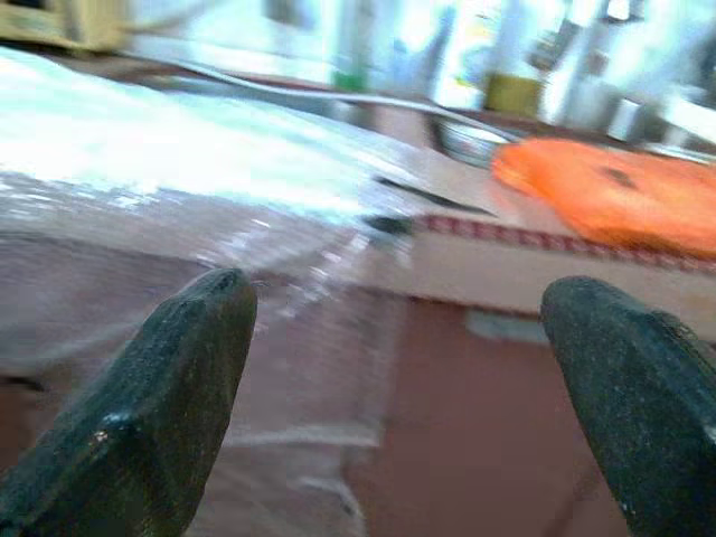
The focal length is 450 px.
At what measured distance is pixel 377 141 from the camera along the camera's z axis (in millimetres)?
460

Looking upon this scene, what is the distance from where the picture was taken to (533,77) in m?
0.810

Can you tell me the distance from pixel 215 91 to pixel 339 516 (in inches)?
28.46

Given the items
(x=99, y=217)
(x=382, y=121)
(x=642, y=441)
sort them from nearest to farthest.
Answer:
(x=642, y=441) → (x=99, y=217) → (x=382, y=121)

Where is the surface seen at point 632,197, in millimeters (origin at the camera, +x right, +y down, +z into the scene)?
(224, -53, 362)

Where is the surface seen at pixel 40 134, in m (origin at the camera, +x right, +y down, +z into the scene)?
(-0.251, -0.102, 0.356)

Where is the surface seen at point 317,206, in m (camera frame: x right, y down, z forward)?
(-0.031, -0.044, 0.350)

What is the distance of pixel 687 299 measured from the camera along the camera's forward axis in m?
0.378

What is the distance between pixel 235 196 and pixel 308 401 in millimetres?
232

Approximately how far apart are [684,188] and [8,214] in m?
0.566

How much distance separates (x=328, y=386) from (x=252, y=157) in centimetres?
23.3

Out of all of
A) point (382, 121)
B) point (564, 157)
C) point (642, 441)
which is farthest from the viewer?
point (382, 121)

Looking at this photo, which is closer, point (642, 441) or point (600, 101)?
point (642, 441)

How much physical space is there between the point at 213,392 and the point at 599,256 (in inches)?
14.38

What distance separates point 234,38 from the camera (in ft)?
2.716

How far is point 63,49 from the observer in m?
0.723

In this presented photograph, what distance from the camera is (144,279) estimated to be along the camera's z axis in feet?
1.321

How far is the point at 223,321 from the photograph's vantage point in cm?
8.1

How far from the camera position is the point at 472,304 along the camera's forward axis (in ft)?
1.299

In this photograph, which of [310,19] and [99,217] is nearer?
[99,217]

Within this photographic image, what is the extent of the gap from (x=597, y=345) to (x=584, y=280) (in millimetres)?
18

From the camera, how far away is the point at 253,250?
0.370 meters

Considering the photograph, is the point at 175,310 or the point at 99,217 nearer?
the point at 175,310
